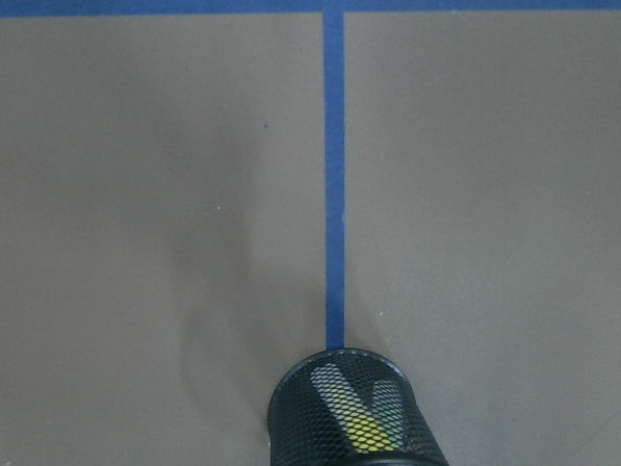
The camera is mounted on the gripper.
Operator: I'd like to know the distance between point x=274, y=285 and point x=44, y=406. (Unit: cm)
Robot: 14.0 centimetres.
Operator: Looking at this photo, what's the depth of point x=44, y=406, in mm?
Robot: 257 millimetres.
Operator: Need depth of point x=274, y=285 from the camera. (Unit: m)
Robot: 0.252 metres.
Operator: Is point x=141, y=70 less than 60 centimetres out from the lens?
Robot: Yes.
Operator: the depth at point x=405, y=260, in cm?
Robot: 25.4 centimetres.
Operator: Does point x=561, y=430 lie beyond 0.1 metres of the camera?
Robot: Yes.
